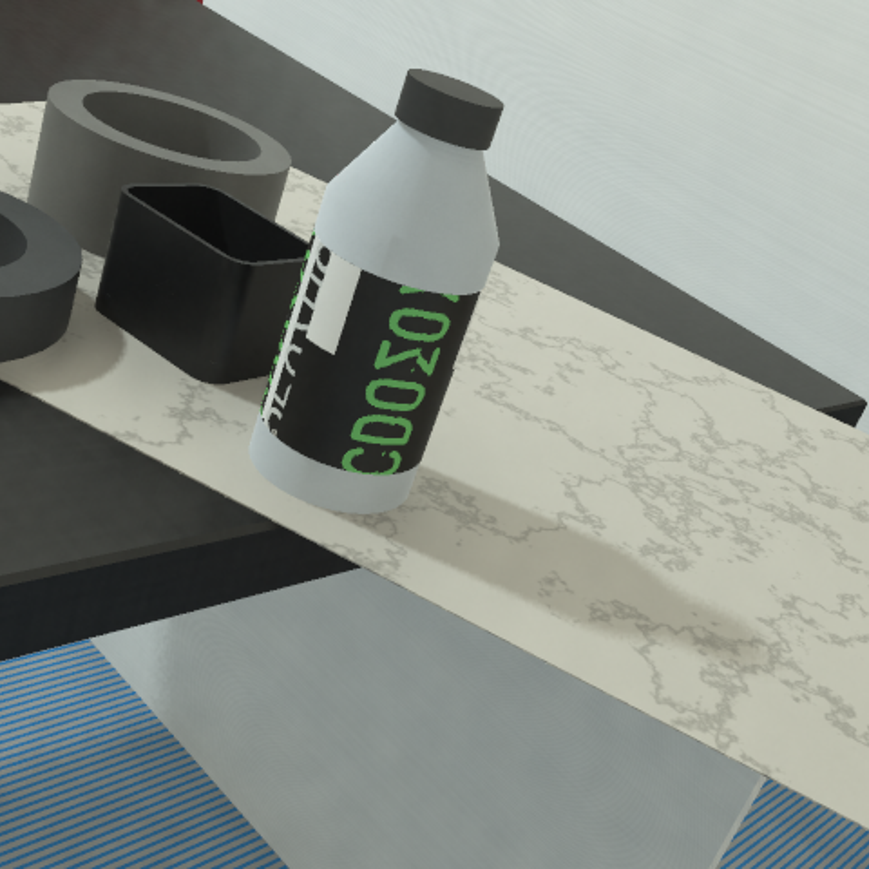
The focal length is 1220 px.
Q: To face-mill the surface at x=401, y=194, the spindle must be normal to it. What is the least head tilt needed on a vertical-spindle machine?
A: About 61°.
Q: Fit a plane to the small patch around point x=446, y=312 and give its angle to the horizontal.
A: About 90°.
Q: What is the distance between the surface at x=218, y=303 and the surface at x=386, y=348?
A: About 8.8 centimetres.
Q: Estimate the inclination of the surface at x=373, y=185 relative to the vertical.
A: About 30°.
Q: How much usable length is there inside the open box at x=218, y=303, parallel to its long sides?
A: About 6.3 centimetres.
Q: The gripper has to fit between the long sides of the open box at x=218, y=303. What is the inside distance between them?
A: About 4.5 centimetres.
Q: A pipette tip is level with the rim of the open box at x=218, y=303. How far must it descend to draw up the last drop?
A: About 4.5 centimetres.
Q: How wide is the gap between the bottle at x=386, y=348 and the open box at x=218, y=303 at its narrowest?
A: About 2.9 centimetres.
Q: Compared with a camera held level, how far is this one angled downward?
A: About 25°.
